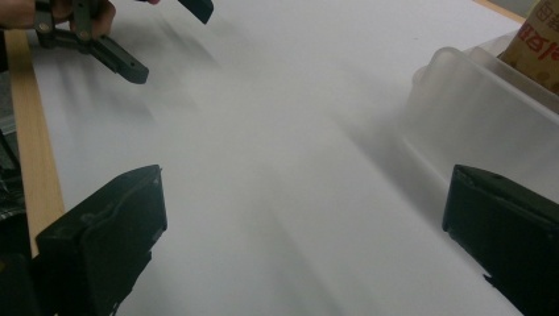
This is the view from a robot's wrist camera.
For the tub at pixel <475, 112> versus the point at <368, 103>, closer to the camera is the tub at pixel <475, 112>.
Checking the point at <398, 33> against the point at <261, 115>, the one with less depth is the point at <261, 115>.
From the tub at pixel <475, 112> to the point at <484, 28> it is 25.4 cm.
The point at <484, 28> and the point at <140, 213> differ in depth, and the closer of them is the point at <140, 213>.
